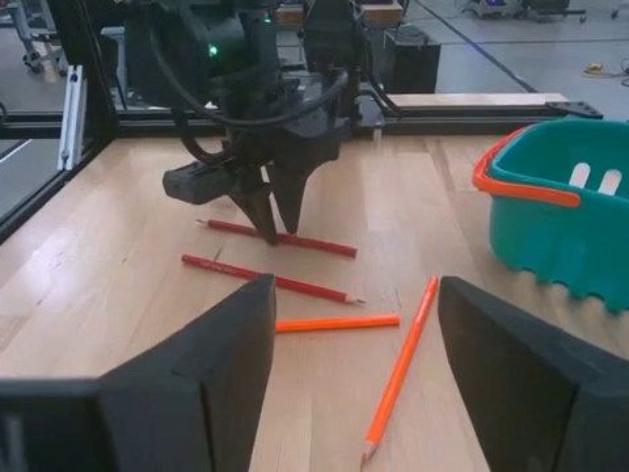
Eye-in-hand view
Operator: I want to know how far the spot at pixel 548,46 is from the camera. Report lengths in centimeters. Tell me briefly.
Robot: In camera coordinates, the spot at pixel 548,46 has a depth of 412.9 centimeters.
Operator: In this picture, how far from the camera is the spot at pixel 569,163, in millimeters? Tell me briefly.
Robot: The range from the camera to the spot at pixel 569,163 is 410 millimeters.
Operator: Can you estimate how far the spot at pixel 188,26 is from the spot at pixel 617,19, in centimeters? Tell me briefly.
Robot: Going straight from the spot at pixel 617,19 to the spot at pixel 188,26 covers 606.5 centimeters.
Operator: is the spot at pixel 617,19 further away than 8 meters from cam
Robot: No
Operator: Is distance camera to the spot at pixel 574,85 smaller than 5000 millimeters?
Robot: Yes
